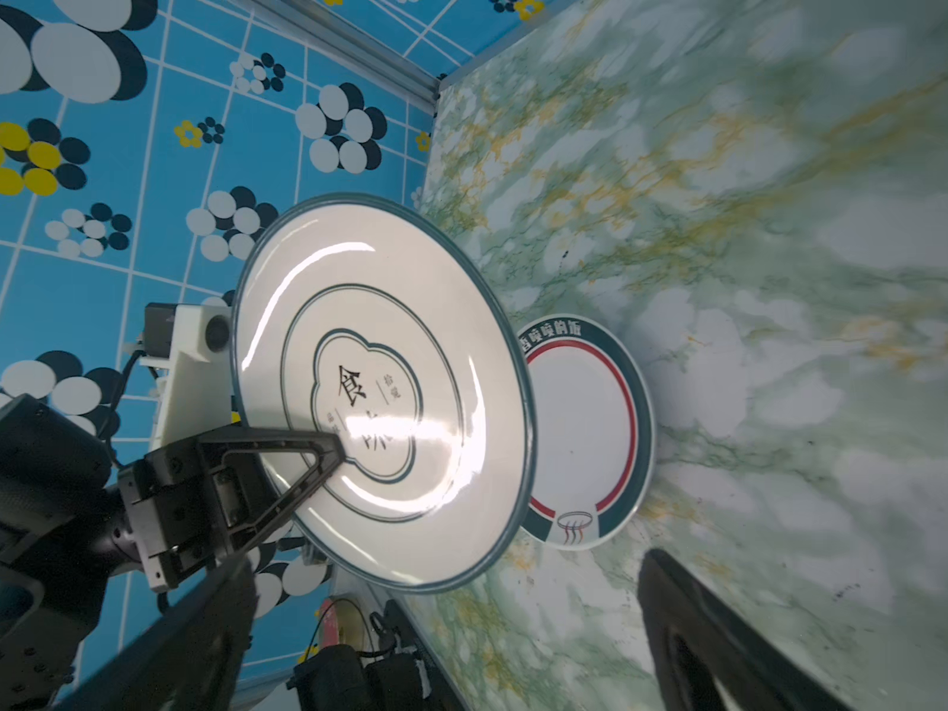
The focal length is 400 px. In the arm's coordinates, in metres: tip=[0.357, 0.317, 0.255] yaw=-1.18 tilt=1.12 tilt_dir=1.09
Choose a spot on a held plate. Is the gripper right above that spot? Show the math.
Held plate: pixel (398, 344)
Spot straight below the gripper: (765, 520)
Error right in the picture ≈ -0.060 m
Error up in the picture ≈ 0.073 m
Picture right, in the arm's axes = (cos(yaw), sin(yaw)) = (cos(-1.18), sin(-1.18)) = (0.381, -0.925)
Picture up, in the arm's axes = (-sin(yaw), cos(yaw)) = (0.925, 0.381)
Move = error right × picture right + error up × picture up = -0.060 × (0.381, -0.925) + 0.073 × (0.925, 0.381) = (0.045, 0.083) m
Target = tip + move = (0.357, 0.317) + (0.045, 0.083) = (0.402, 0.400) m
Distance to move = √(0.045² + 0.083²) = 0.094 m
Lined up (within 0.02 m)? 0.094 ≥ 0.02, so no
